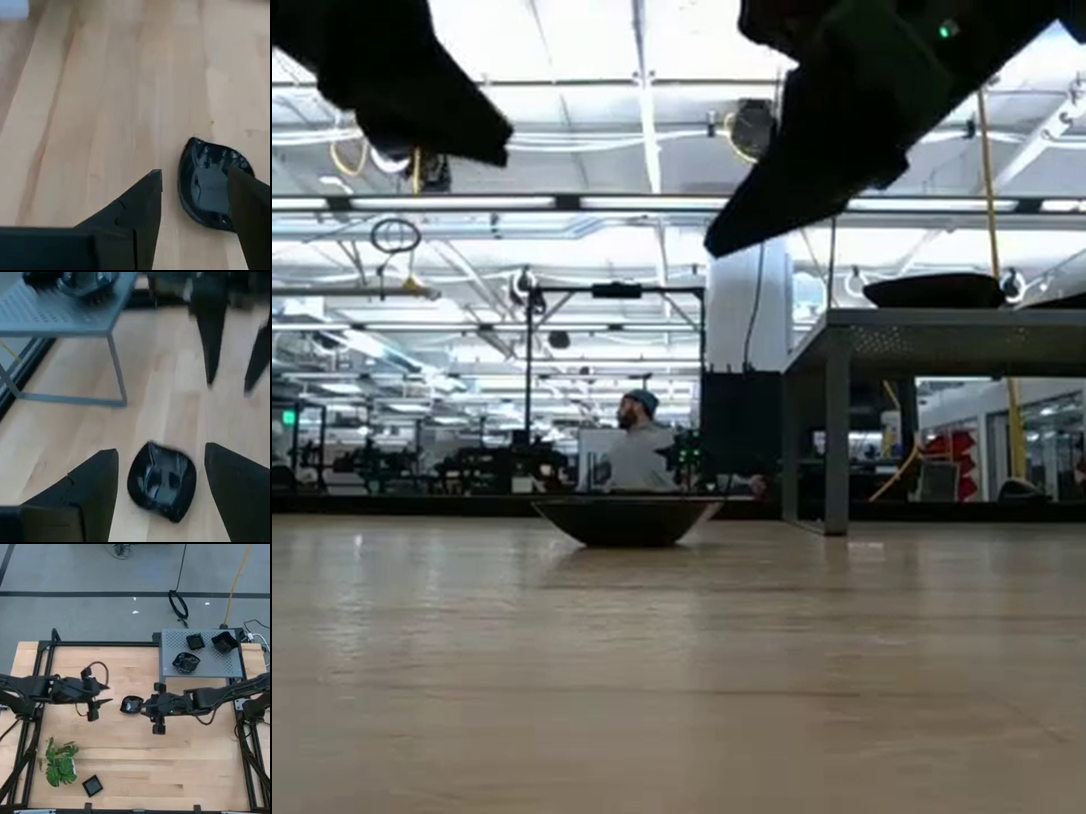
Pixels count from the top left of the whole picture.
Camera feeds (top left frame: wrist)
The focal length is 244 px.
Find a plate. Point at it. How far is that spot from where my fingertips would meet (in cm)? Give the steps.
Where the fingertips would meet: at (192, 177), depth ~ 10.9 cm
Plate: at (213, 184), depth ~ 23.7 cm
Forward = object depth - fingertip depth = 23.7 - 10.9 = 12.8 cm
Right of the fingertips ~ 3.3 cm
Down from the fingertips ~ 2.8 cm
Total distance = sqrt(forward**2 + right**2 + down**2) = sqrt(12.8**2 + 3.3**2 + 2.8**2) = 13.5 cm
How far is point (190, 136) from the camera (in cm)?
29.2
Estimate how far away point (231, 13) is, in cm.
42.7
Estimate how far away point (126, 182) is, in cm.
25.1
